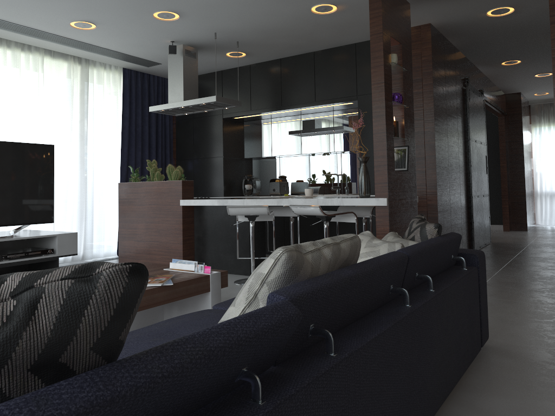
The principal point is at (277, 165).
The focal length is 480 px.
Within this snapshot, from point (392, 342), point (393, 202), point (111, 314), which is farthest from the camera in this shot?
point (393, 202)

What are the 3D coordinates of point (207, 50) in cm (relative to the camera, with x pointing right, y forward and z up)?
(-84, 580, 140)

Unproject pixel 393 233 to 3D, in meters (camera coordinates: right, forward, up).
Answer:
(0.59, 2.42, -0.35)

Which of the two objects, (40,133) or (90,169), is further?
(90,169)

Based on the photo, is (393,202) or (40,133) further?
(40,133)

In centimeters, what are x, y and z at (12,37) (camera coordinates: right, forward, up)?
(-288, 519, 138)

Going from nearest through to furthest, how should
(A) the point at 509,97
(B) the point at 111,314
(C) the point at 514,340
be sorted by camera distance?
(B) the point at 111,314 < (C) the point at 514,340 < (A) the point at 509,97

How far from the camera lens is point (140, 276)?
0.68m

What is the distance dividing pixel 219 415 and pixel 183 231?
4.26m

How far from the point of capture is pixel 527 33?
5.43 m

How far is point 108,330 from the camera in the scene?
0.65 m

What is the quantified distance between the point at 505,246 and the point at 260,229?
148 inches

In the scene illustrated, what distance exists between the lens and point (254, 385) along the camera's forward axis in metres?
0.90

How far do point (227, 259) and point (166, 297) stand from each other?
231 centimetres

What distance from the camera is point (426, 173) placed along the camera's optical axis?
4.98 meters

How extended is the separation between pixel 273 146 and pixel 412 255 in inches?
201

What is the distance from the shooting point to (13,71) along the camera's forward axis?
5361 millimetres

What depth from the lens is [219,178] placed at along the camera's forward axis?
673cm

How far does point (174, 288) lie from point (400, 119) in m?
2.51

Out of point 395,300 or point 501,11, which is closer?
point 395,300

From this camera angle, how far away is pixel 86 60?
6.14m

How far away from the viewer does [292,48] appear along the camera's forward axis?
5.80 m

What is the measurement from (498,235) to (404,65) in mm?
5069
